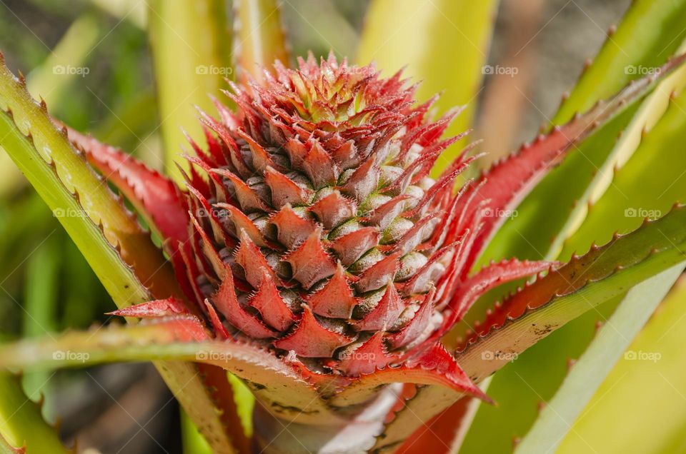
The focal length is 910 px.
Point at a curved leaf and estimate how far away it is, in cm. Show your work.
Pixel: (138, 186)
Edges: (67, 128), (187, 233)
Size in pixels = sqrt((187 - 67)**2 + (233 - 128)**2) = 159 px
Physical size ~ 4.8 cm
Depth = focal length * physical size / size in pixels = 910 * 4.8 / 159 = 27.5 cm
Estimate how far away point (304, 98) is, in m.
0.248
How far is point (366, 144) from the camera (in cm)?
24.0
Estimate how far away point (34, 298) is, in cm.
40.3
